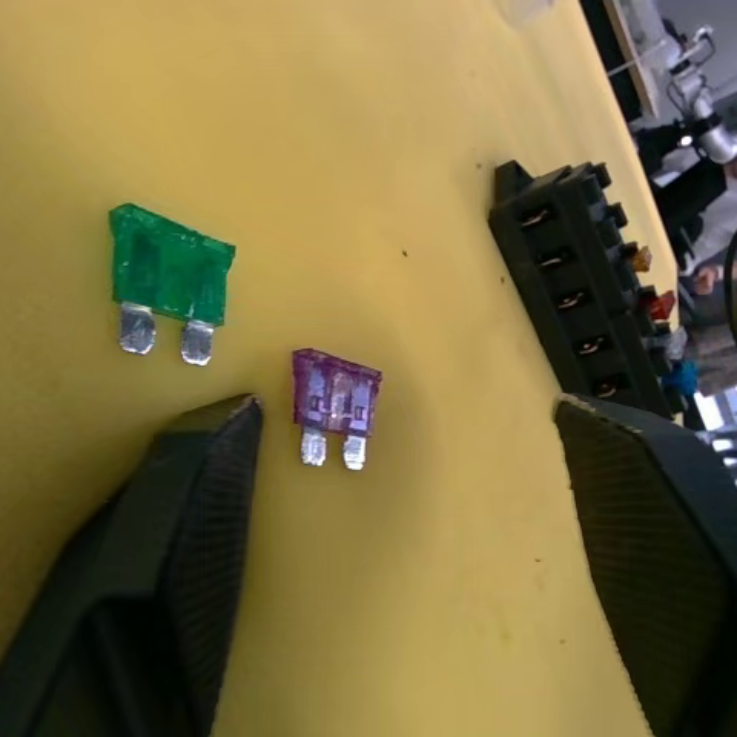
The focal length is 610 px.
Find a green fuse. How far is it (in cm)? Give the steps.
Pixel: (171, 269)
Edge pixels: (113, 276), (224, 294)
Span in the image = √((224 - 113)² + (294 - 276)²) = 112 px
Real span ≈ 1.7 cm
Depth = focal length × real span / span in the image = 610 × 1.7 / 112 = 9.3 cm
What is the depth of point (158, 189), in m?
0.095
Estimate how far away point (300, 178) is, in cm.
12.2
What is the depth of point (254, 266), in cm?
10.6
